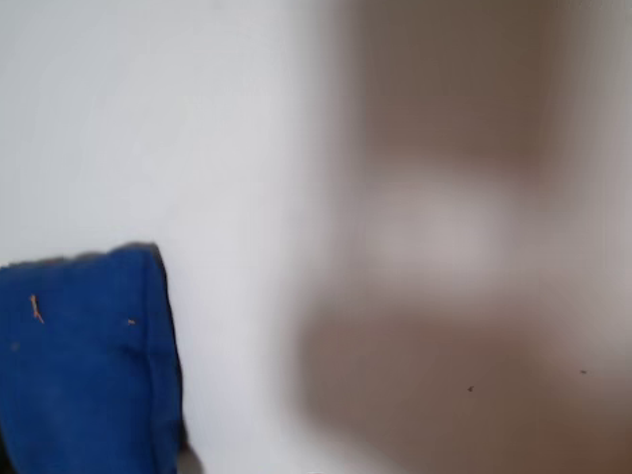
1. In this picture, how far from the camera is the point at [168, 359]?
From the viewpoint of this photo, the point at [168, 359] is 14.1 cm away.
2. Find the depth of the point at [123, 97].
Relative to the camera, the point at [123, 97] sits at a depth of 12.2 cm.
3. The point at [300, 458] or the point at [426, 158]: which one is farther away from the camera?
Of the two, the point at [300, 458] and the point at [426, 158], the farther is the point at [300, 458].
